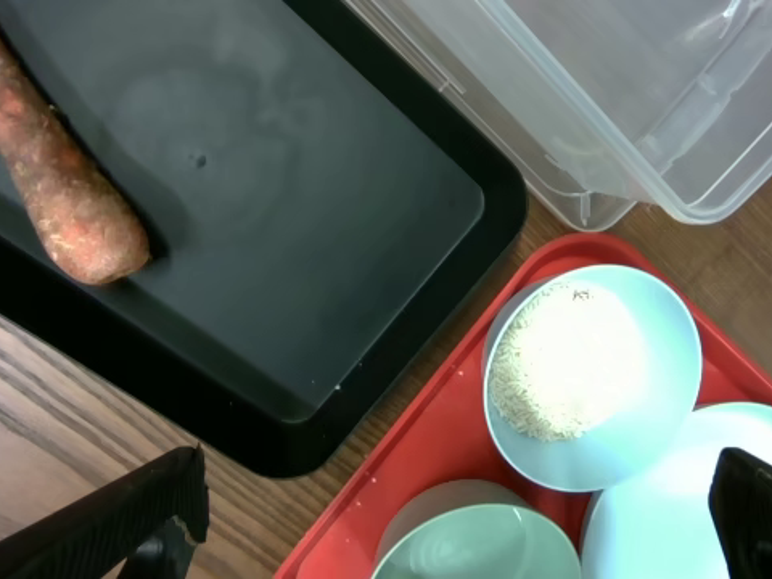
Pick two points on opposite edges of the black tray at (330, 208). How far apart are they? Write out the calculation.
Physical size ≈ 21.3 cm
Opposite edges: (28, 69), (440, 326)
Size in pixels = √((440 - 28)² + (326 - 69)²) = 486 px
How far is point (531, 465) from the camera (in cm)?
28.5
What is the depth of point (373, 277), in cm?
27.3
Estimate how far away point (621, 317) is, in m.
0.301
